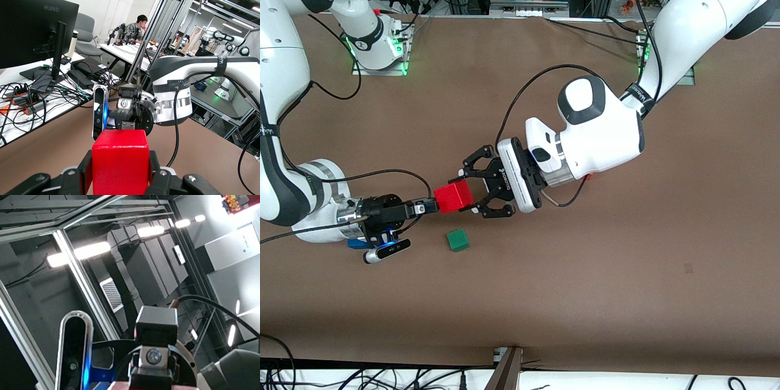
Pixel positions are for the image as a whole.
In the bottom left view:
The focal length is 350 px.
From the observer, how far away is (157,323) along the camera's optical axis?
172 mm

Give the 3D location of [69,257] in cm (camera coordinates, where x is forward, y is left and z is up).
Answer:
(166.7, 27.7, 16.1)

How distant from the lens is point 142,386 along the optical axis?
0.504 feet

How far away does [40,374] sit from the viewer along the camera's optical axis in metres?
1.246

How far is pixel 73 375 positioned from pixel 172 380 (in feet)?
0.233

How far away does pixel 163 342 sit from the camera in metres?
0.172

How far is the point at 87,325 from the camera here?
0.213 m

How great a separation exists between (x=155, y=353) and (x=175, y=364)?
1.6 centimetres

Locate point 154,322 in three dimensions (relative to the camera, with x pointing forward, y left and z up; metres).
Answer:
(0.173, -0.012, -0.015)

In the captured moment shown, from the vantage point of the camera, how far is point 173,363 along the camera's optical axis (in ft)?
0.546

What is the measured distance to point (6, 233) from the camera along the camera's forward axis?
1.319m

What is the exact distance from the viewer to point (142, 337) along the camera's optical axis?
0.174 meters

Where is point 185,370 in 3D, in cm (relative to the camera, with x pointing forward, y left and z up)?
(21.6, -3.6, -5.0)

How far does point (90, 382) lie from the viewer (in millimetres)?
244
